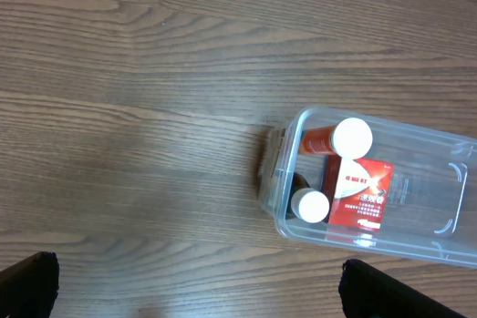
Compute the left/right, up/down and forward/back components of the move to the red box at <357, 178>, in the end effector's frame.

19.3 centimetres to the right, then 9.9 centimetres down, then 24.3 centimetres forward

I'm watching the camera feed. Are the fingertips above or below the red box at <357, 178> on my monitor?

below

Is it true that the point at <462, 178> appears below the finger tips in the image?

no

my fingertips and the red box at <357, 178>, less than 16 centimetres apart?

no

